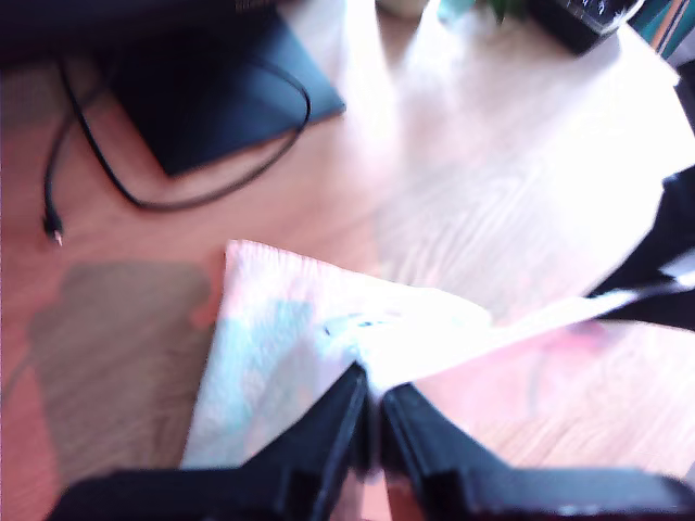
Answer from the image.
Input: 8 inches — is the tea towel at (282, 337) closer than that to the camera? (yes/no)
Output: no
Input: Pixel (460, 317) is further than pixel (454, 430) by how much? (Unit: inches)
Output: 12.5 inches
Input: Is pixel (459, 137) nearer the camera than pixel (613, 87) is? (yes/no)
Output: yes
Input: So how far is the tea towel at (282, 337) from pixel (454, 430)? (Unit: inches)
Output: 11.1 inches
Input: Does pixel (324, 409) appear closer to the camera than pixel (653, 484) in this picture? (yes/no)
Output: no
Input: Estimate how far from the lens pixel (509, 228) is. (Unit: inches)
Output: 18.2 inches
